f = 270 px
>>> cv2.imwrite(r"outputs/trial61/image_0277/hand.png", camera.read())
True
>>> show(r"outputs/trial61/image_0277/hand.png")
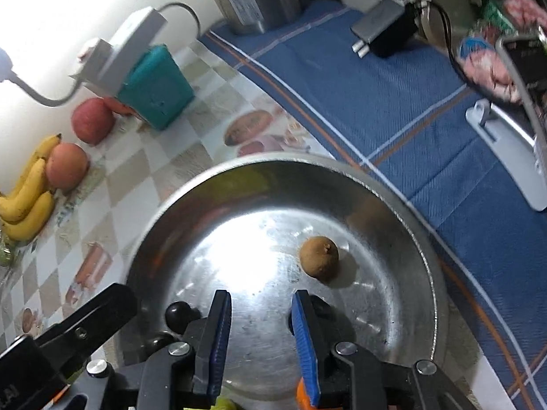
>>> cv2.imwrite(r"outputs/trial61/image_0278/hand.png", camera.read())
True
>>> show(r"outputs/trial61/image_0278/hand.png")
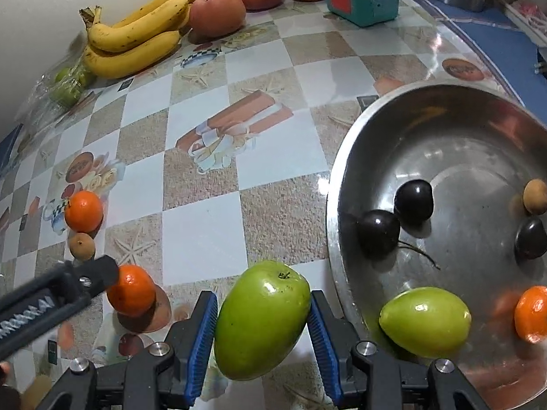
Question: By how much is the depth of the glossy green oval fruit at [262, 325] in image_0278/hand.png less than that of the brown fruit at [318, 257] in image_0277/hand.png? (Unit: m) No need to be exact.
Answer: 0.07 m.

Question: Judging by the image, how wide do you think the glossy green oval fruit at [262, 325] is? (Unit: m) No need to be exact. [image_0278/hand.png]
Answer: 0.04 m.

